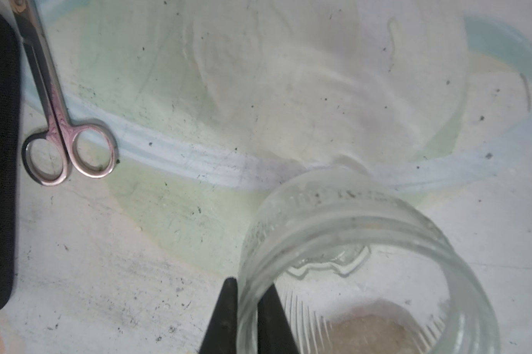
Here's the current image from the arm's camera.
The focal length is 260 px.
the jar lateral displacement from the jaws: 8 centimetres to the right.
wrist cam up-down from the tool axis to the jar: 7 centimetres down.
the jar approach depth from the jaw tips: 4 centimetres.
